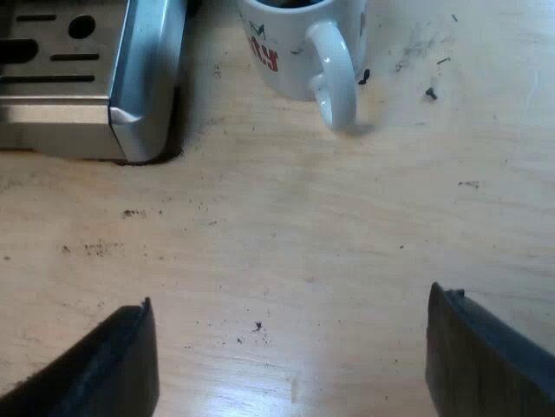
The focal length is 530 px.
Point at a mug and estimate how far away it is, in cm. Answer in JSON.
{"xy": [299, 43], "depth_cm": 32.2}
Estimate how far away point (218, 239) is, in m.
0.360
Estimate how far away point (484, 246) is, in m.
0.336
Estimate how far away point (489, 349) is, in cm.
8.8
